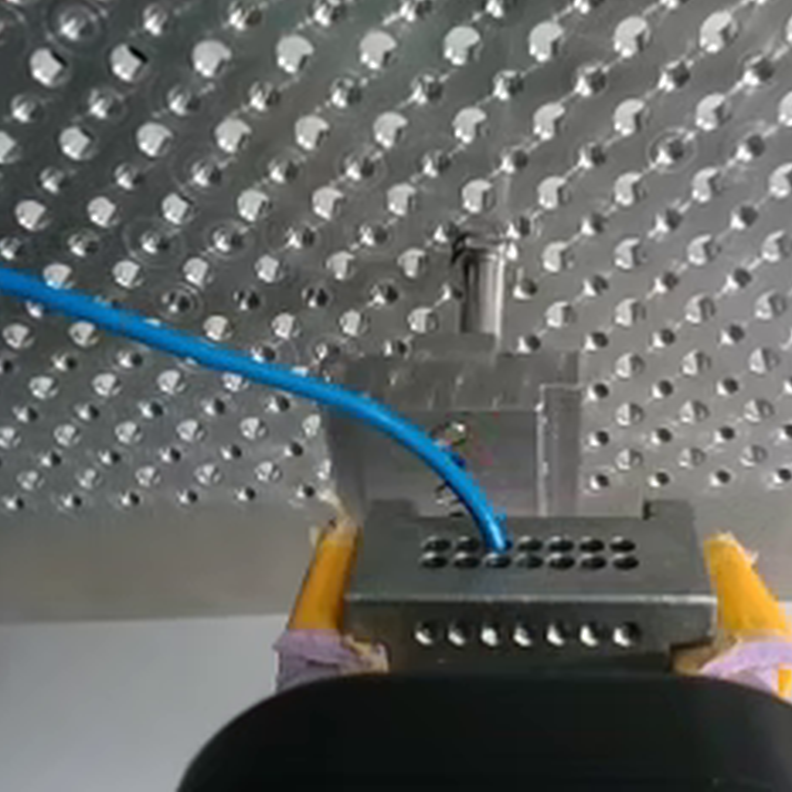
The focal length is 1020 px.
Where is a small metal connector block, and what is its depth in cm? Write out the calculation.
Location: (596, 596)
Edge pixels: (351, 586), (708, 586)
Apparent size = 708 - 351 = 357 px
Real size ≈ 4.4 cm
Distance = focal length · real size / apparent size = 1020 · 4.4 / 357 = 12.6 cm
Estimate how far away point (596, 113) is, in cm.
25.4
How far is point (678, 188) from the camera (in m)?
0.267
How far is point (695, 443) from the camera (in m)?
0.327
